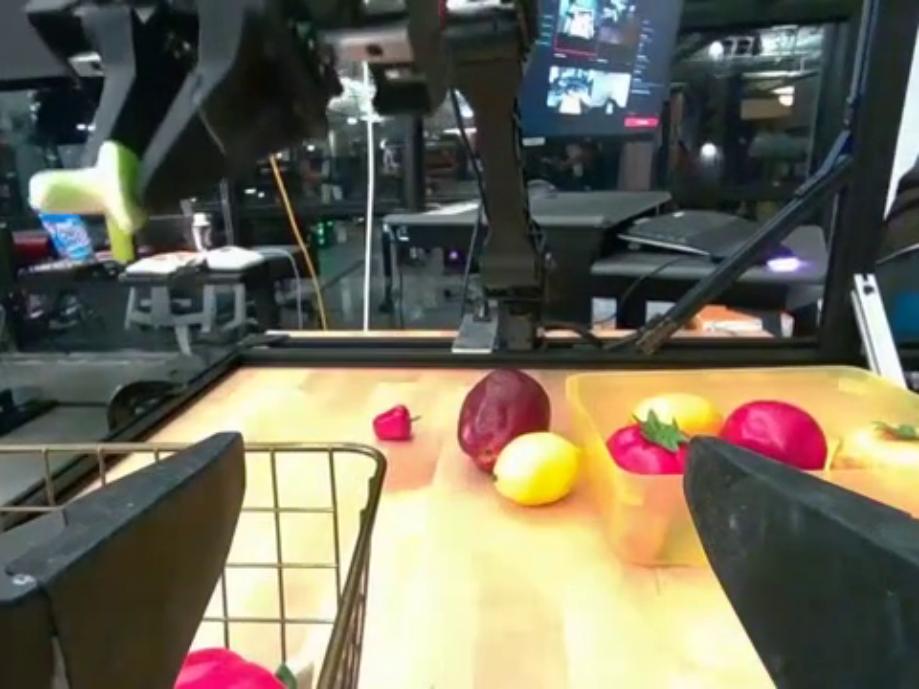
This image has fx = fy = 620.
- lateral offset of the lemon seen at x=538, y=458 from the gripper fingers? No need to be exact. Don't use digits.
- eight centimetres right
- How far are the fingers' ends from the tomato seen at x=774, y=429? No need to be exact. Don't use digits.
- thirty-nine centimetres
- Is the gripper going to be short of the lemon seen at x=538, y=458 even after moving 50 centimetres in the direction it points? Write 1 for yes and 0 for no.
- 0
